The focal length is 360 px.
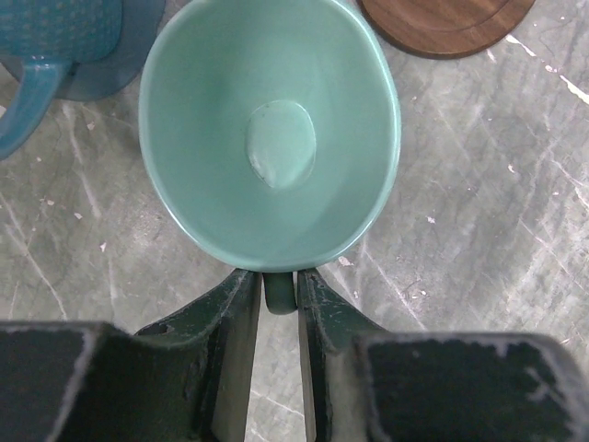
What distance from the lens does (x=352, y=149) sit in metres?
0.138

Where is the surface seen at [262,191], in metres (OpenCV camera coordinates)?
(-0.014, -0.015, 0.163)

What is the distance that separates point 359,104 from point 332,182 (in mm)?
32

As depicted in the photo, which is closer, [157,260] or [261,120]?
[261,120]

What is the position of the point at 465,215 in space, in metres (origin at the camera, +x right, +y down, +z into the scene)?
(0.087, -0.004, 0.183)

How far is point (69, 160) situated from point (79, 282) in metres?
0.064

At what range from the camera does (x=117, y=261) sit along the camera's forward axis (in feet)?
0.620

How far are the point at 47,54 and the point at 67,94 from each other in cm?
4.0

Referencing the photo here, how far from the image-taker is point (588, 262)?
184 millimetres

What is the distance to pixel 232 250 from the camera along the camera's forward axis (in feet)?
0.398

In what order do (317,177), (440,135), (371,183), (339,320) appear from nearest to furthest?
1. (339,320)
2. (371,183)
3. (317,177)
4. (440,135)

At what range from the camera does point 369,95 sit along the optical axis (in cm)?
12.6

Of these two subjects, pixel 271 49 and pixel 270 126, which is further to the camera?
pixel 270 126

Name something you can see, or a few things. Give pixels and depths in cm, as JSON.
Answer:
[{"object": "slate blue coaster", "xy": [129, 54], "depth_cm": 17.6}, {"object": "teal cup", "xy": [271, 138], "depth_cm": 16.4}]

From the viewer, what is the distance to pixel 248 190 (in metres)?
0.158

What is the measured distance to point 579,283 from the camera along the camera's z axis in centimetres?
18.6

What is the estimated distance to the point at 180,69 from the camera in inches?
4.97

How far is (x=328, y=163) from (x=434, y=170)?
63 mm
